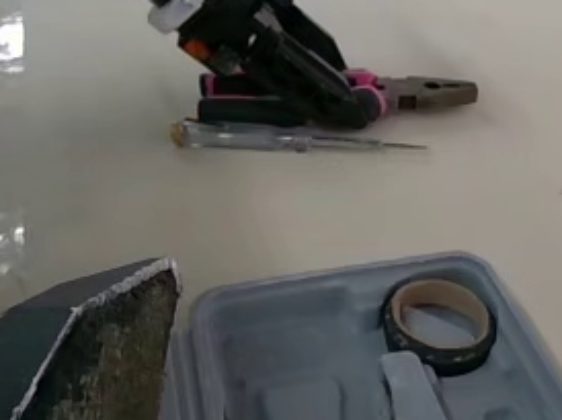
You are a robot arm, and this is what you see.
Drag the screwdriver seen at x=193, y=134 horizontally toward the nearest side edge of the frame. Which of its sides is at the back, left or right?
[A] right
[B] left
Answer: [A]
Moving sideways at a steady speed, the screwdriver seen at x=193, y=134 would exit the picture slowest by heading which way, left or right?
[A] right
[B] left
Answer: [A]
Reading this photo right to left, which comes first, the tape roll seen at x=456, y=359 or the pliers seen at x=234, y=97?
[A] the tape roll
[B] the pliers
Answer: [A]
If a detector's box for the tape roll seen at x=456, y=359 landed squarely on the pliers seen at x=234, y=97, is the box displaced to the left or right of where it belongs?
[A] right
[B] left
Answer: [B]
